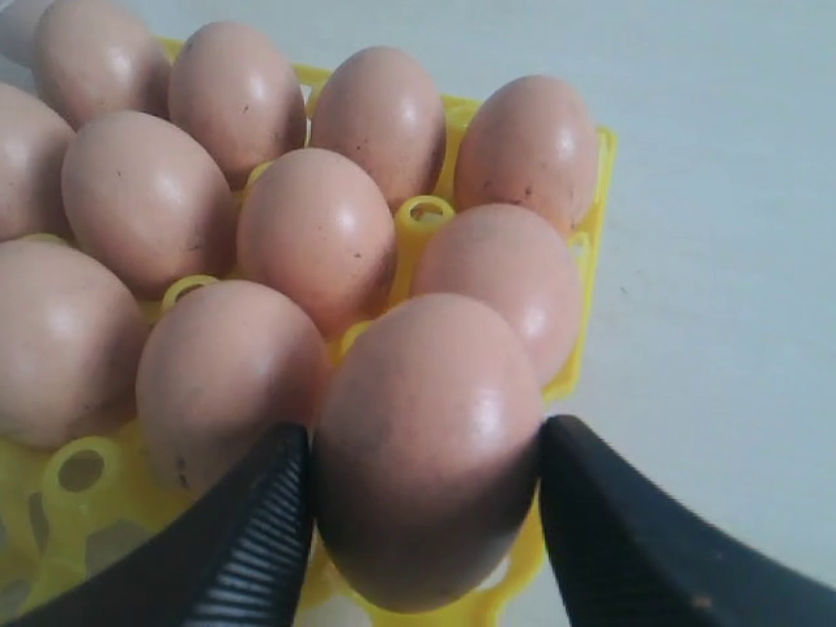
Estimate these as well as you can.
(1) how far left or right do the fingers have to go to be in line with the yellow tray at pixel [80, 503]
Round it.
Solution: Probably 7 centimetres to the left.
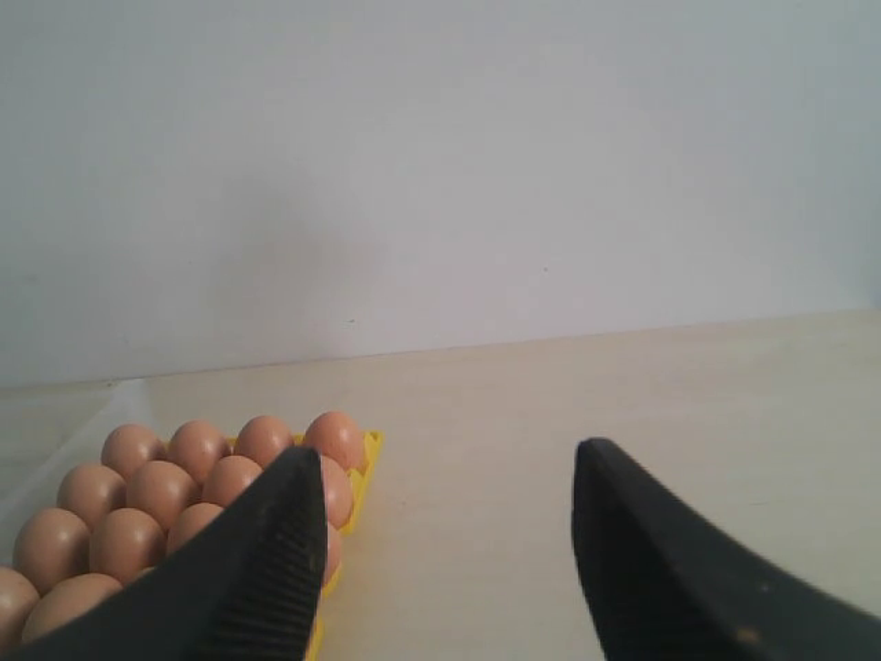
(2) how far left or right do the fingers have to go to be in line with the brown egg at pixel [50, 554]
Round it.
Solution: Probably 21 centimetres to the left.
